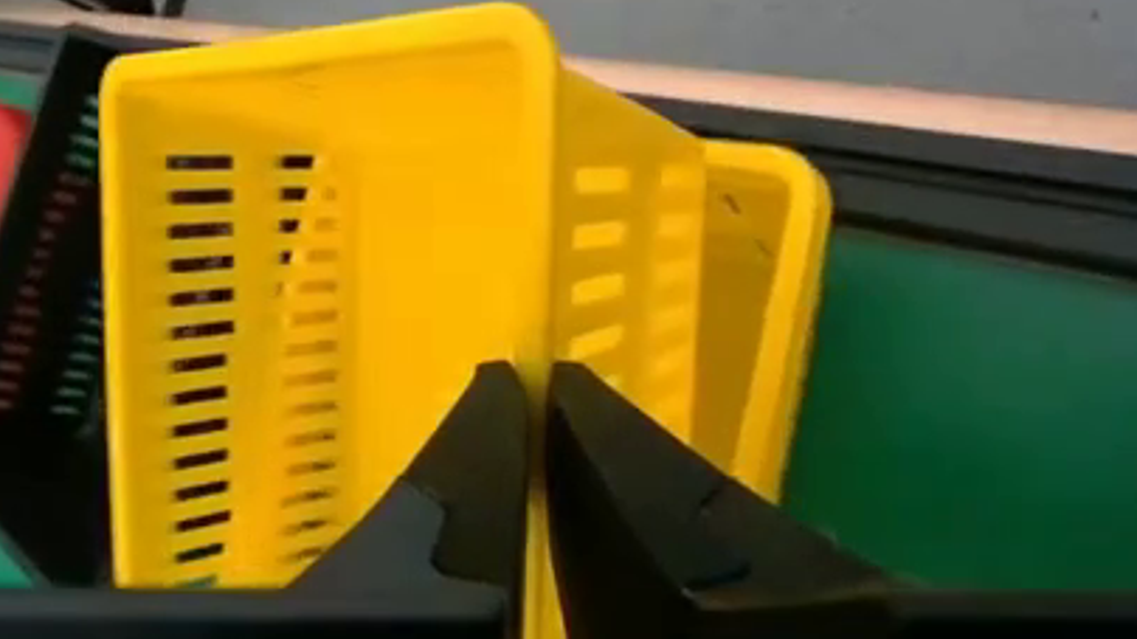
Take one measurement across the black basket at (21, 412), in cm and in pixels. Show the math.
Actual span ≈ 15.5 cm
Edge pixels: (14, 549), (78, 35)
Apparent span = √((78 - 14)² + (549 - 35)²) = 518 px
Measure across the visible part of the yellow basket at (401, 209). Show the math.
Actual span ≈ 12.3 cm
Edge pixels: (107, 334), (820, 232)
Apparent span = √((820 - 107)² + (334 - 232)²) = 720 px
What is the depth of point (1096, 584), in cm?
16.1
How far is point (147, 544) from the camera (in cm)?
15.8
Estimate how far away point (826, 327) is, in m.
0.192
